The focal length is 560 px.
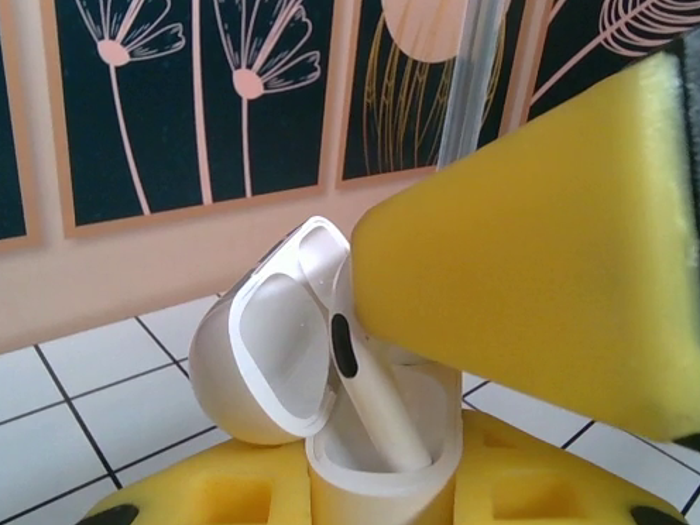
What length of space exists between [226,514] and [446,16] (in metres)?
0.828

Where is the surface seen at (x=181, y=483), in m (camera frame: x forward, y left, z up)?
(0.069, 0.020, -0.027)

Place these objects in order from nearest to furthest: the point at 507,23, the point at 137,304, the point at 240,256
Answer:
the point at 137,304 → the point at 240,256 → the point at 507,23

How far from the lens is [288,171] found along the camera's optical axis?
705 millimetres

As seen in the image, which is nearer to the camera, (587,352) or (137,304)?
(587,352)

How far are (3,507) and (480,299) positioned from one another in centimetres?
45.3

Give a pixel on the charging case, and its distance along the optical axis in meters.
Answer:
[374, 487], 0.070 meters

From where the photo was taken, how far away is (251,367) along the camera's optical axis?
0.071 m

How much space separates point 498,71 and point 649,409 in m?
0.863

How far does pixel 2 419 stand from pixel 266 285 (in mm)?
484

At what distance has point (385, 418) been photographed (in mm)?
75

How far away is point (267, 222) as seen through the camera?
0.713 m

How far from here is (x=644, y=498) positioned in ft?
0.210

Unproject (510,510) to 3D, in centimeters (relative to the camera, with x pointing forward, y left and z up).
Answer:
(7.1, -2.0, -3.1)

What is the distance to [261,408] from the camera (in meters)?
0.070

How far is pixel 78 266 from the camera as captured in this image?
22.39 inches

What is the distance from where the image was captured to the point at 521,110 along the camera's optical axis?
820 millimetres

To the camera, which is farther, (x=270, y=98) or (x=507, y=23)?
(x=507, y=23)
